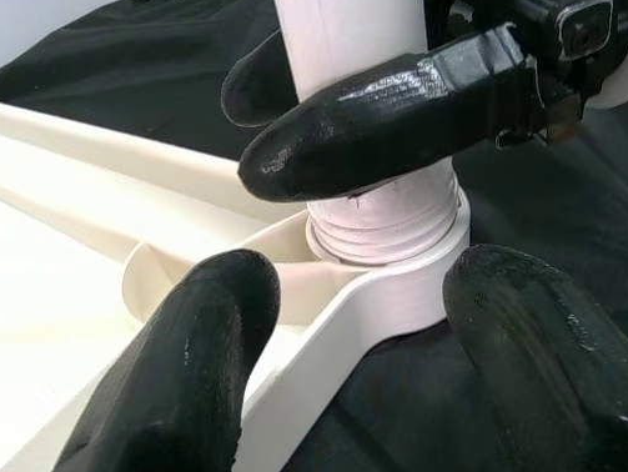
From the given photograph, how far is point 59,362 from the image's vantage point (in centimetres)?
21.6

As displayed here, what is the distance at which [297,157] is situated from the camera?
0.11 metres

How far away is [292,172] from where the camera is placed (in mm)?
112

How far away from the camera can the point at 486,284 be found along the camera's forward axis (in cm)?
8.1

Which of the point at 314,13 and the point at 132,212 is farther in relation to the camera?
the point at 132,212

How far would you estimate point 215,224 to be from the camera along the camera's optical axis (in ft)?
0.79

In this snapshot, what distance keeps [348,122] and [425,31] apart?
0.04 metres

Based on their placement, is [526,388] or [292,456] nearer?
[526,388]

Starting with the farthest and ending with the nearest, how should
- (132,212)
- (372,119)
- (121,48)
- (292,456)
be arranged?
(121,48)
(132,212)
(292,456)
(372,119)

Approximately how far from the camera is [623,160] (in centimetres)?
23.6

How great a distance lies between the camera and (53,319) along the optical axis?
0.24 meters

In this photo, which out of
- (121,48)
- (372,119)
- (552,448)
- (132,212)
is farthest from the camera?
(121,48)

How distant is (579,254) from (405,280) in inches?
3.36

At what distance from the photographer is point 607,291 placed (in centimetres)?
19.1

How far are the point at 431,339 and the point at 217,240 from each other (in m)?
0.10

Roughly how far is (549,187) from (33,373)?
0.806 feet

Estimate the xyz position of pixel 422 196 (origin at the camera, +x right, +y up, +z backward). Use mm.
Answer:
(34, 12, -160)

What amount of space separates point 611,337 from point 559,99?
0.237ft

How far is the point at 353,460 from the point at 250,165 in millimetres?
104

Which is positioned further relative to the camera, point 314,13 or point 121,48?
point 121,48

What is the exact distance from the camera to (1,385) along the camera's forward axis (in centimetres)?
21.6

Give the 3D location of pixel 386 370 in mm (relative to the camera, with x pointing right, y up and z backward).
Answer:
(26, -50, -186)

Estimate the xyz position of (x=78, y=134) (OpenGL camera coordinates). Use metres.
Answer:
(-0.143, 0.061, -0.307)
